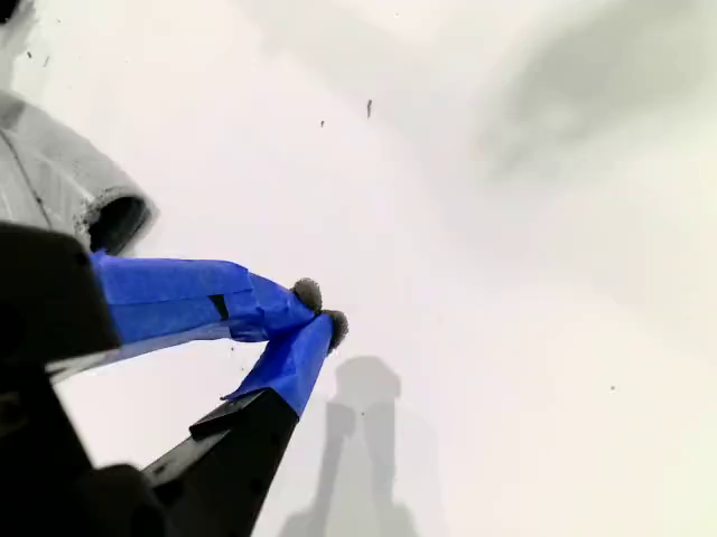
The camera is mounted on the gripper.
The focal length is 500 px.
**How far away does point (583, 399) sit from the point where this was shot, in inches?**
About 5.0 inches from the camera.

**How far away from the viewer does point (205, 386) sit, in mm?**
About 185 millimetres from the camera.

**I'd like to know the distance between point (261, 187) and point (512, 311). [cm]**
About 12.1 centimetres.

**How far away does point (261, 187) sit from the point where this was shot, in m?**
I'd estimate 0.215 metres.

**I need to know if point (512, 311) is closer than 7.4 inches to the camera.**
Yep

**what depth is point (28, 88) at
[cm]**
37.5 centimetres.

